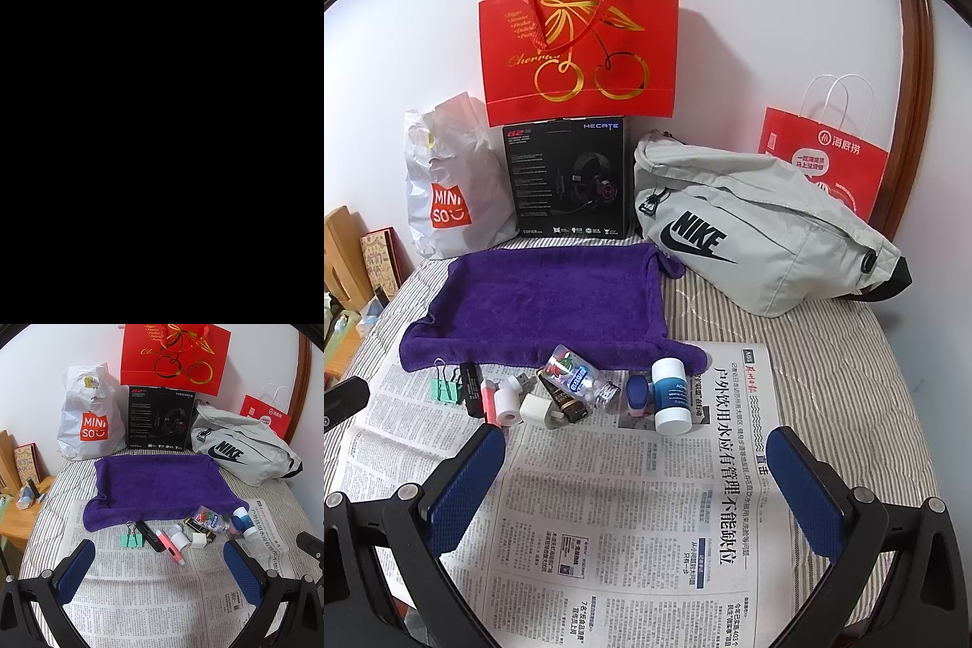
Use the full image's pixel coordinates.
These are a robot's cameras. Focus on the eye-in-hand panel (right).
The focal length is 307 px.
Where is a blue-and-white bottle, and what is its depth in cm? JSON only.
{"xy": [672, 397], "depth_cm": 29.1}
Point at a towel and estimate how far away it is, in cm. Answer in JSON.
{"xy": [540, 309], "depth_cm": 41.5}
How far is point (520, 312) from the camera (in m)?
0.411
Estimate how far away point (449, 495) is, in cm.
6.5
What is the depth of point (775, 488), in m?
0.247
